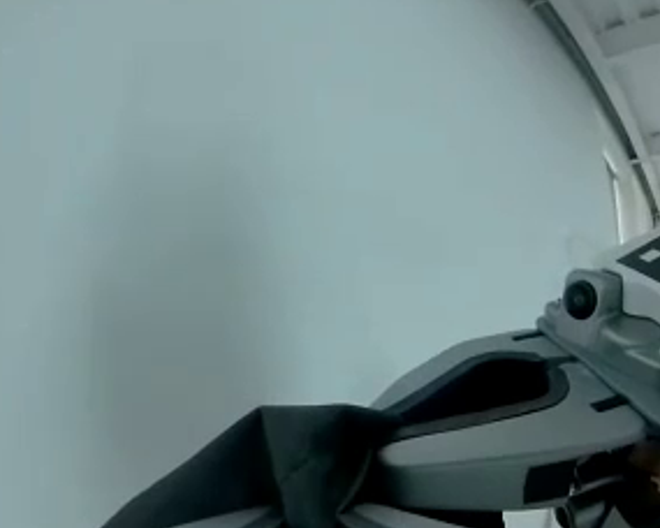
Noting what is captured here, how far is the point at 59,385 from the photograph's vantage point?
29.4cm

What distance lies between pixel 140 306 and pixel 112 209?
0.118 metres

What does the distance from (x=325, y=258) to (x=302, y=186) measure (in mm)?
113

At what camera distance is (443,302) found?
0.693 meters

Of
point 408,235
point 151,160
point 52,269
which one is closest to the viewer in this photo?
point 52,269

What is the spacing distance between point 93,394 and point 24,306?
122 mm

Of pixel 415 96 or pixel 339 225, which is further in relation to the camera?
pixel 415 96

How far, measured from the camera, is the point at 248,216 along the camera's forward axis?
1.537 feet

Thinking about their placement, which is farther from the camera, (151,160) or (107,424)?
(151,160)

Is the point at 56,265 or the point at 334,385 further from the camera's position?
the point at 334,385

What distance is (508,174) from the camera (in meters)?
0.989

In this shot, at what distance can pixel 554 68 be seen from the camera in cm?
161.2

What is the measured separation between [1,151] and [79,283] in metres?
0.178

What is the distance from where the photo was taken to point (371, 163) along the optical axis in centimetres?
63.0

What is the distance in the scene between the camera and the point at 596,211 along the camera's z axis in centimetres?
163.3

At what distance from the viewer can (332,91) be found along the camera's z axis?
1.977 ft

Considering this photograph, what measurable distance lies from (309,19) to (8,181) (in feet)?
1.827

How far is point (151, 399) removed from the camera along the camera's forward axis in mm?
351

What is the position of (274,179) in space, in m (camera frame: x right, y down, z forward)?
(-0.078, -0.122, 0.502)

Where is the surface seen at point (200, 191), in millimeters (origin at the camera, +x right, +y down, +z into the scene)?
(-163, -97, 433)

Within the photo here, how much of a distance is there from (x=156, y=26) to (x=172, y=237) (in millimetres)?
312

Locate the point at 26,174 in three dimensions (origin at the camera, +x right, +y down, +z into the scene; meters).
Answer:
(-0.326, -0.114, 0.310)

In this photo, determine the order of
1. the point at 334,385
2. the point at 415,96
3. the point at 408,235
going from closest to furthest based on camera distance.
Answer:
the point at 334,385 → the point at 408,235 → the point at 415,96
